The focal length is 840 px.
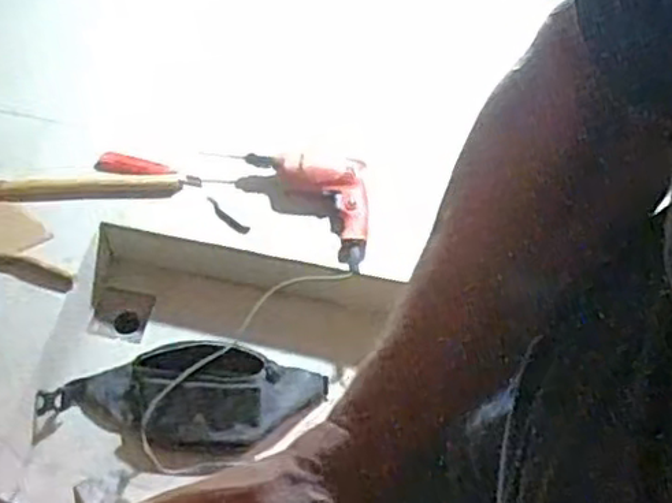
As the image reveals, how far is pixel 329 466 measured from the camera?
0.352 meters

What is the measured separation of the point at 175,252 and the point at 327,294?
28.4cm

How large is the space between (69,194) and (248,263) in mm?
337

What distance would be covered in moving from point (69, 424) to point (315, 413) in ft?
1.347

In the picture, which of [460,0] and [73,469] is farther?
[460,0]

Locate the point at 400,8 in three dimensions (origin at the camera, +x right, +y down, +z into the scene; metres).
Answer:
(0.146, -0.553, 1.916)

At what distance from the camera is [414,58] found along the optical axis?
2.058m

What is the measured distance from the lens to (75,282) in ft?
4.673

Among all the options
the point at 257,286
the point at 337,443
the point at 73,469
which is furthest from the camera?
the point at 257,286

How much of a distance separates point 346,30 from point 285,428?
104.6 centimetres

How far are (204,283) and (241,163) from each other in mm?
226

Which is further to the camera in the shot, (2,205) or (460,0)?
(460,0)

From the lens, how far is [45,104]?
191.8cm

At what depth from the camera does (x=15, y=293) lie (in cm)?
138.6

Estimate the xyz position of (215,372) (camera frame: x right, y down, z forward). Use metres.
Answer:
(-0.199, 0.200, 1.392)

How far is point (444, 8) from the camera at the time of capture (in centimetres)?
190.9

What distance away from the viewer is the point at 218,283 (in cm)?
152.7

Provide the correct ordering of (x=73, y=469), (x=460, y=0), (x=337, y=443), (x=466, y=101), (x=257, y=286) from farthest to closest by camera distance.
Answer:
(x=466, y=101), (x=460, y=0), (x=257, y=286), (x=73, y=469), (x=337, y=443)

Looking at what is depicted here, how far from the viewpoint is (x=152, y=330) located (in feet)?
4.956

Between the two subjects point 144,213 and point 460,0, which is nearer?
point 144,213

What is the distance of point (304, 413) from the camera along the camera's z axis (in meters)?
1.413

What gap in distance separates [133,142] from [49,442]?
2.900ft

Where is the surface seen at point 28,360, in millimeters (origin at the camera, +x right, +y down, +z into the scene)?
(-508, 179, 1394)
